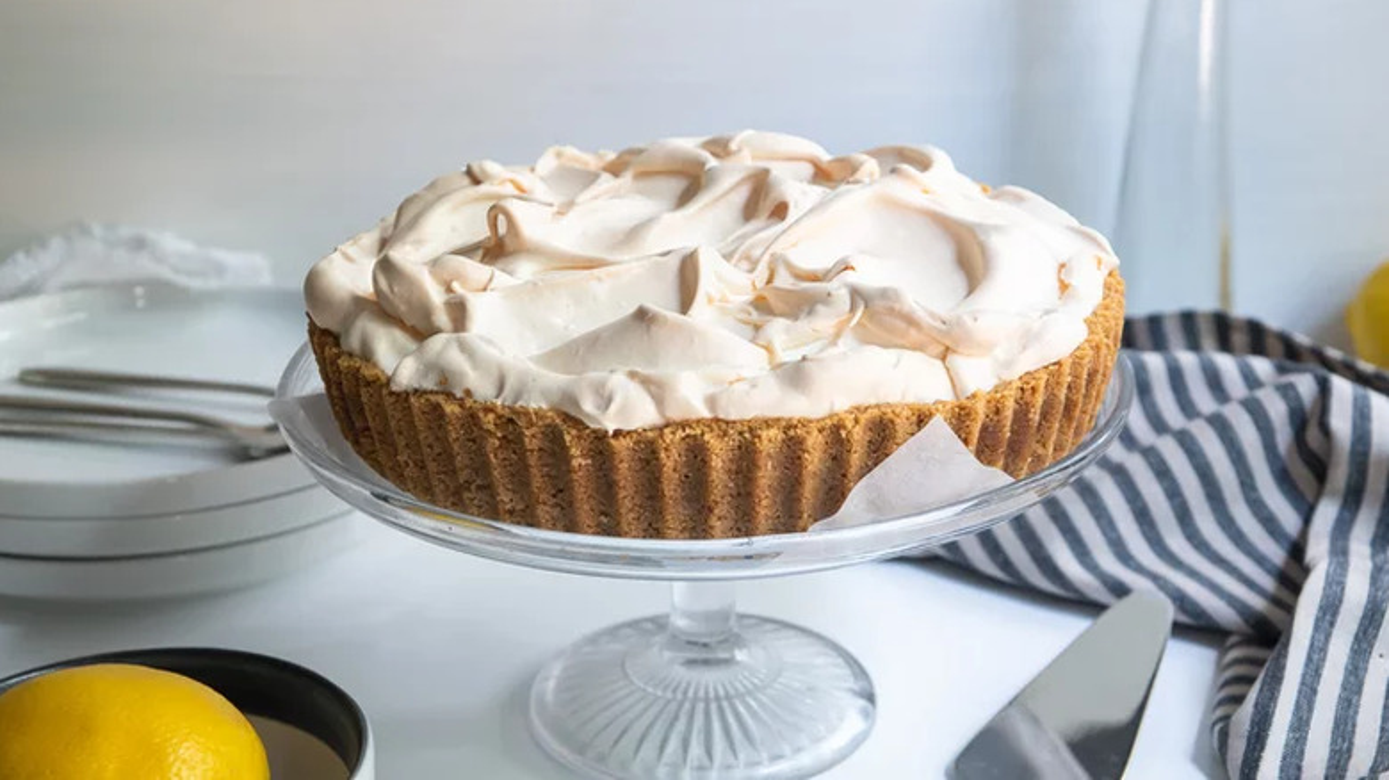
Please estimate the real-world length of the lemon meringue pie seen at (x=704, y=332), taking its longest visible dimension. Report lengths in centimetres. 24.4 cm
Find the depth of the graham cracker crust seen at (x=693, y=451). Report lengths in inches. 27.7 in
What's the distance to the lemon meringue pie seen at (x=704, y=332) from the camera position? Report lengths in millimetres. 709 mm
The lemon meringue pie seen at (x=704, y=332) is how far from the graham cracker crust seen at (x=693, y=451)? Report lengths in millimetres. 35 mm
